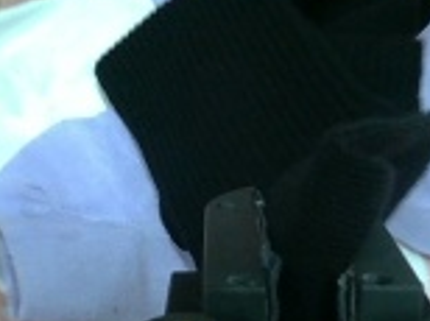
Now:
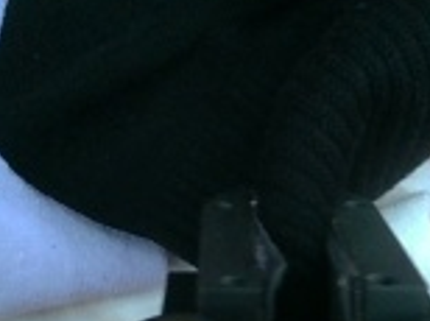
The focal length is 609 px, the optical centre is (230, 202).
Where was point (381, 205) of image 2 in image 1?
hidden
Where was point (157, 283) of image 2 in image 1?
out of view
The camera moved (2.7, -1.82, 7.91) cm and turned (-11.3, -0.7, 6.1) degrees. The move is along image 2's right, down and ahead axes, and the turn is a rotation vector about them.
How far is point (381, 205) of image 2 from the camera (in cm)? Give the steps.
In image 1: hidden, so can't triangulate
Depth by eye ~ 13.1 cm
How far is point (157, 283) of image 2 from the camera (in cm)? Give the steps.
In image 1: out of view, so can't triangulate
Depth by eye ~ 13.3 cm
